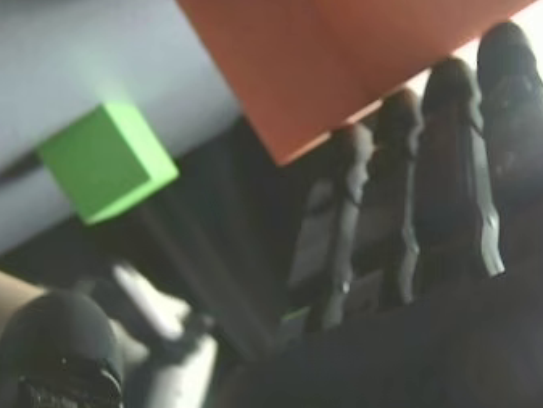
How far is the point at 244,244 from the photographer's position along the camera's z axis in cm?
93.4

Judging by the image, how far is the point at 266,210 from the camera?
954 mm

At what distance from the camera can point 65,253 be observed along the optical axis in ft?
2.737

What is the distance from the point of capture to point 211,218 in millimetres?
922

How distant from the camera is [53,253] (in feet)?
2.722

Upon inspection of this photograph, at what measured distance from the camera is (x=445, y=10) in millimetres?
182

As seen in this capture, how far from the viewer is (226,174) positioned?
94.2 centimetres

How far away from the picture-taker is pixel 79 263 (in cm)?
83.8

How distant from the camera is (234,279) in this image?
0.923 m

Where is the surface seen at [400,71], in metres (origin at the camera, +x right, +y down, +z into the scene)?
(0.043, -0.044, 0.174)
